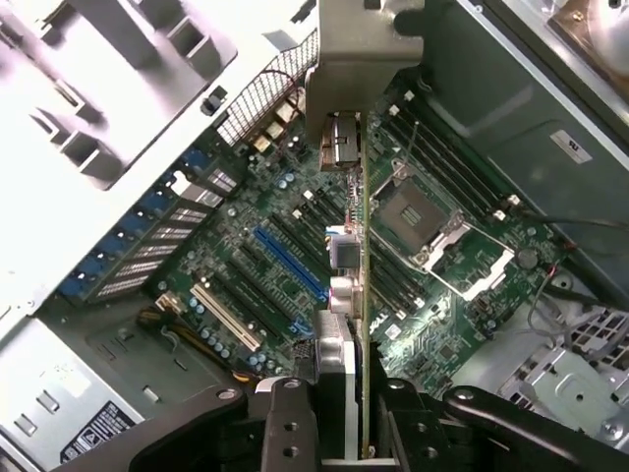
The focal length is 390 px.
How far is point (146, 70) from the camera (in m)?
0.397
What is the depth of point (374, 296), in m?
0.384
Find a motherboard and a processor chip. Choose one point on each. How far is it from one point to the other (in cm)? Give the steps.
Motherboard: at (455, 261), depth ≈ 38.6 cm
Processor chip: at (416, 220), depth ≈ 38.3 cm
Gap in the image plane ≈ 5.7 cm
Depth gap = 38.6 - 38.3 = 0.3 cm
Straight-line distance = √(gap in the image plane² + depth gap²) = √(5.7² + 0.3²) = 5.7 cm
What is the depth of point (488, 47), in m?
0.251
